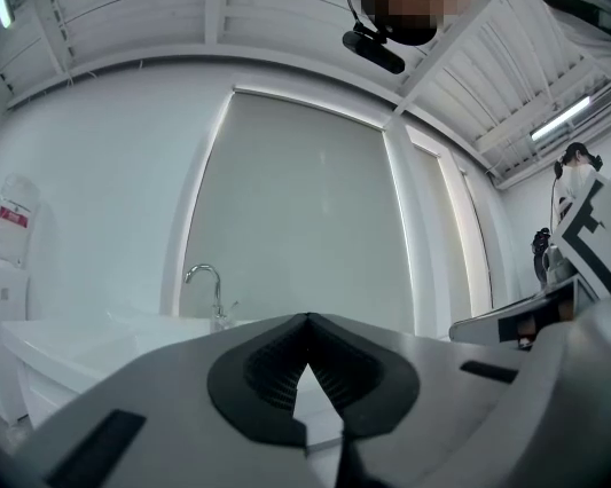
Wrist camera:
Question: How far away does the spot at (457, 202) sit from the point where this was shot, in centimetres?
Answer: 160.1 cm

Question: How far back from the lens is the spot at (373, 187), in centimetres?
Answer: 126.7 cm

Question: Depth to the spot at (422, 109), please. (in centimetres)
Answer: 143.6 cm

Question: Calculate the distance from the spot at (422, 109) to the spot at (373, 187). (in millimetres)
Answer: 1383 mm

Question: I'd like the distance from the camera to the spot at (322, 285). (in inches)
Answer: 37.9 in

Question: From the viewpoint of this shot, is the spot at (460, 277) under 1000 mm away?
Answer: nope

